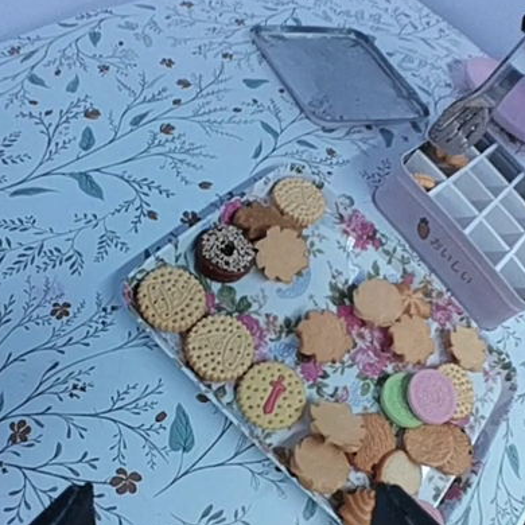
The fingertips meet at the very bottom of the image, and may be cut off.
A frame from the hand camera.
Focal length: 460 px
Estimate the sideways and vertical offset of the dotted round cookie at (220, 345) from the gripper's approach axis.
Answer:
10 mm left, 88 mm down.
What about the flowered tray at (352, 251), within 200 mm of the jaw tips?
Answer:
No.
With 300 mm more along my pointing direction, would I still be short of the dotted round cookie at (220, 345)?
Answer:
No.
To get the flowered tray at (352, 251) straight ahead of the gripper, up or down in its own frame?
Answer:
Down.
